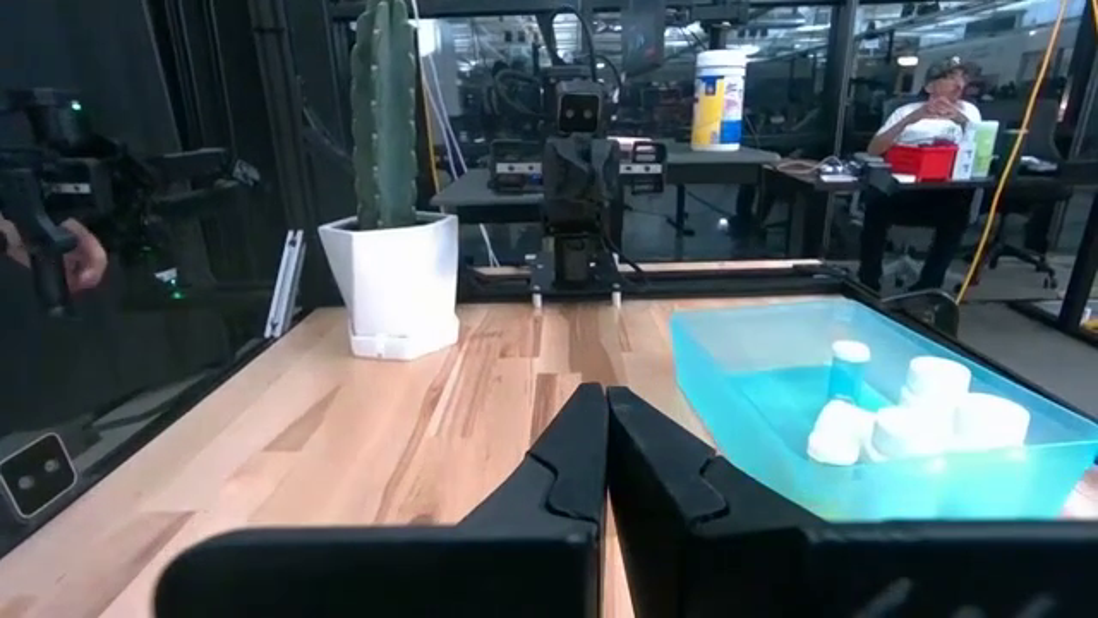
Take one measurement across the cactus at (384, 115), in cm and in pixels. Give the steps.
True size ≈ 6.2 cm
Edge pixels: (352, 115), (414, 115)
Size in pixels = 414 - 352 = 62 px
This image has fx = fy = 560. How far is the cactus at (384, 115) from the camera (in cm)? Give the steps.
Depth = focal length · true size / size in pixels = 560 · 6.2 / 62 = 56.0 cm
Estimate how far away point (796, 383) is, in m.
0.528
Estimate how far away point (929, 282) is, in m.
2.603
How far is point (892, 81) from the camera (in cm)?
338.9
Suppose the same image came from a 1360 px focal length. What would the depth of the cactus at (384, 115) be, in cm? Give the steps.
Depth = focal length · true size / size in pixels = 1360 · 6.2 / 62 = 136.0 cm
